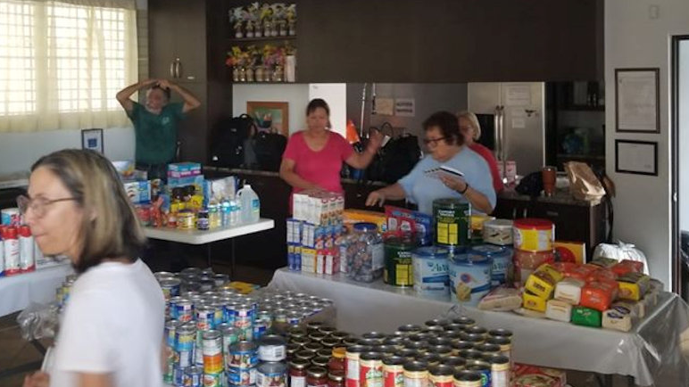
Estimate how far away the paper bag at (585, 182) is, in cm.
608.2
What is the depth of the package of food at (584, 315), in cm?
322.5
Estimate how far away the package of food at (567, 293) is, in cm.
327.1
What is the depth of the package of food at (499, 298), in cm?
341.6
